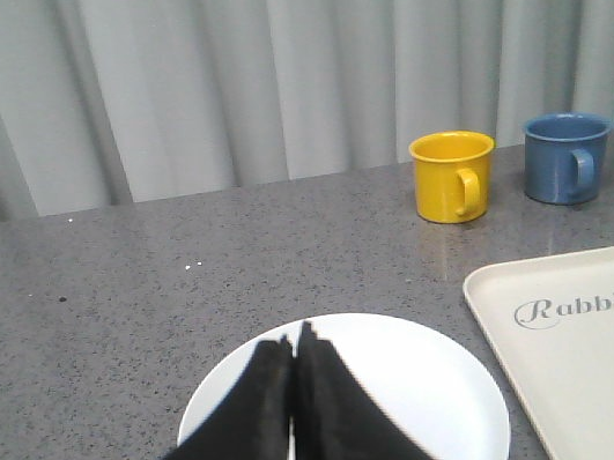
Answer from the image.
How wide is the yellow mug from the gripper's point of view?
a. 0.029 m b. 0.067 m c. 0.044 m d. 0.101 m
b
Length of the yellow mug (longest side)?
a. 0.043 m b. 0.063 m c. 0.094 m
c
